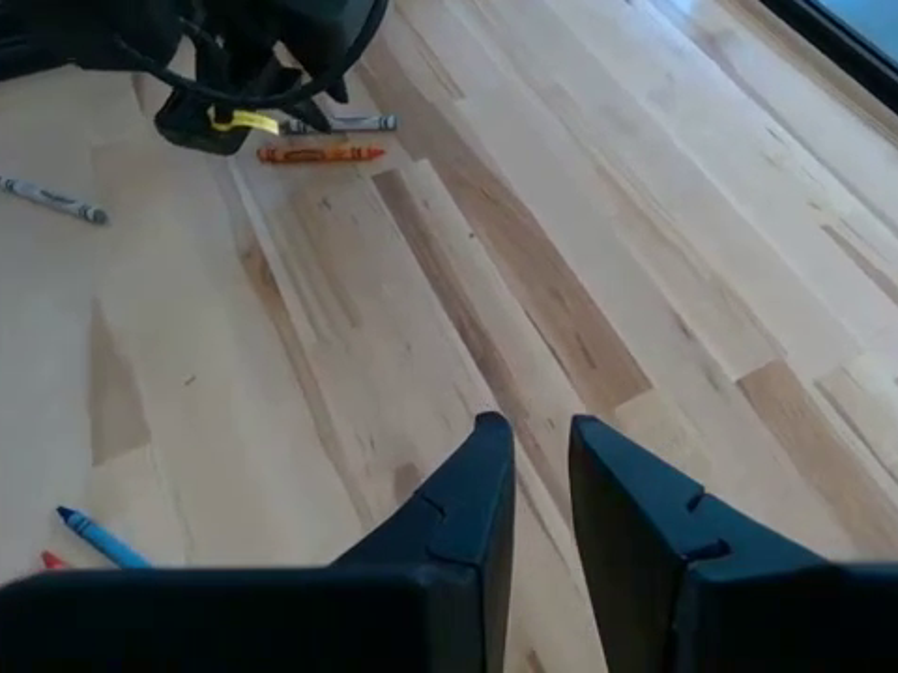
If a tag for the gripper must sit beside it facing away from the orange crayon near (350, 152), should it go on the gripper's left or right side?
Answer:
Right.
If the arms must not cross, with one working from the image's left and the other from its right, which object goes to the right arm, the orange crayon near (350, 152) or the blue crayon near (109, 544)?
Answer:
The orange crayon.
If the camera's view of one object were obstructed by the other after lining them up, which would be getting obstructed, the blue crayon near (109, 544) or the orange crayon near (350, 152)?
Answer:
The orange crayon.
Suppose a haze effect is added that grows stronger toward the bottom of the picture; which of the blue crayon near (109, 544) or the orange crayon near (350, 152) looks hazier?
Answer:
The blue crayon.
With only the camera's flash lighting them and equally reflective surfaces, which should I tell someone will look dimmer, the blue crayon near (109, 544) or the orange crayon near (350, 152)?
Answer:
The orange crayon.
